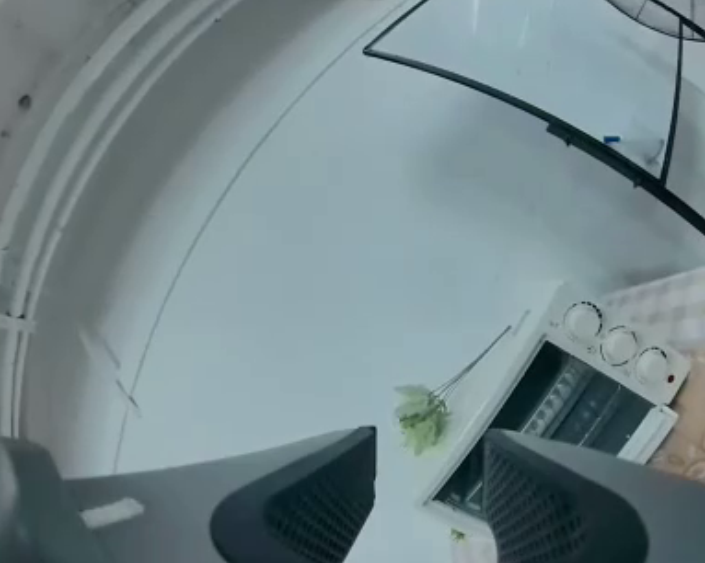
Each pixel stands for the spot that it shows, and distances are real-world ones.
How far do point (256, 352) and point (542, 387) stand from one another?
0.864 m

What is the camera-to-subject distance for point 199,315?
1.055 m

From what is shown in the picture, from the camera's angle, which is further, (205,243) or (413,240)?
(205,243)

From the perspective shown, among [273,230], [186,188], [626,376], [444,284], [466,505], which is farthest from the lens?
[186,188]

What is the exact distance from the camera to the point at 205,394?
985 mm

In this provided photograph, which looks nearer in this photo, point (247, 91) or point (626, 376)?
point (626, 376)

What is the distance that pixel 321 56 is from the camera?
3.886 feet

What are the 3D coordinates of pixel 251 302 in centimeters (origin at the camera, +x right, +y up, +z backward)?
(-35.3, -7.1, -98.5)

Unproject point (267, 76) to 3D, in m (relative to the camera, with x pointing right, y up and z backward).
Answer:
(-0.470, 1.012, -1.261)

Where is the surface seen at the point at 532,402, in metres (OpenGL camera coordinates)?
(0.253, -0.178, -0.325)

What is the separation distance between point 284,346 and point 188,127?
130.2 centimetres

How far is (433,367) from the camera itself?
75.5 cm

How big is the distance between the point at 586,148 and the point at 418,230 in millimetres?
523

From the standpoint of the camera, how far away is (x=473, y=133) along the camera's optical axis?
0.859m

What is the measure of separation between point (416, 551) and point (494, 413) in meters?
0.776

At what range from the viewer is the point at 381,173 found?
93.1cm

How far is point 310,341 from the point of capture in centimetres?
88.8

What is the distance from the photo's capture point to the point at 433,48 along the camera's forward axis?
2.074ft

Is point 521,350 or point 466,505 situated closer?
point 521,350

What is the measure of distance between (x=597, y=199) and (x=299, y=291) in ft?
3.432

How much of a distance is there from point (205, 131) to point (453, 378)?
61.50 inches

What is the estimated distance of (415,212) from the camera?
2.838ft

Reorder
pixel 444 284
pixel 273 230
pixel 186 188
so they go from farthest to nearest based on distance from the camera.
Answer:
pixel 186 188
pixel 273 230
pixel 444 284
